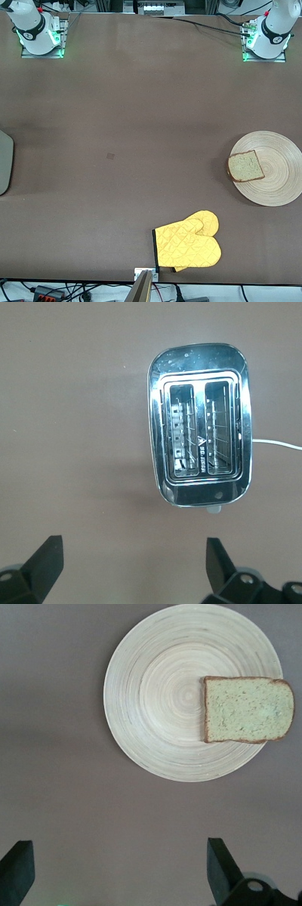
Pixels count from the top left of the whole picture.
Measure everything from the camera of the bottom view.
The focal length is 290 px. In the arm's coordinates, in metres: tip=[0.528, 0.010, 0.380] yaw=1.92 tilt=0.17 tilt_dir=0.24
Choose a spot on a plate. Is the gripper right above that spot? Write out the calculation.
Plate: at (161, 694)
Where the gripper would land: (137, 717)
Error right in the image: about 0.042 m
Error up in the image: about 0.038 m
Image right, in the arm's axes = (cos(yaw), sin(yaw)) = (cos(1.92), sin(1.92)) = (-0.342, 0.940)
Image up, in the arm's axes = (-sin(yaw), cos(yaw)) = (-0.940, -0.342)
Move = error right * image right + error up * image up = 0.042 * (-0.342, 0.940) + 0.038 * (-0.940, -0.342) = (-0.050, 0.026) m
Target = tip + move = (0.528, 0.010) + (-0.050, 0.026) = (0.478, 0.036) m
Length of the move = sqrt((-0.050)^2 + 0.026^2) = 0.056 m
Lined up (within 0.02 m)? 0.056 >= 0.02, so no
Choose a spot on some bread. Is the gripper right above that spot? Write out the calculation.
Bread: at (248, 708)
Where the gripper would land: (137, 717)
Error right in the image: about 0.185 m
Error up in the image: about 0.016 m
Image right, in the arm's axes = (cos(yaw), sin(yaw)) = (cos(1.92), sin(1.92)) = (-0.342, 0.940)
Image up, in the arm's axes = (-sin(yaw), cos(yaw)) = (-0.940, -0.342)
Move = error right * image right + error up * image up = 0.185 * (-0.342, 0.940) + 0.016 * (-0.940, -0.342) = (-0.078, 0.168) m
Target = tip + move = (0.528, 0.010) + (-0.078, 0.168) = (0.450, 0.178) m
Length of the move = sqrt((-0.078)^2 + 0.168^2) = 0.185 m
Lined up (within 0.02 m)? 0.185 >= 0.02, so no
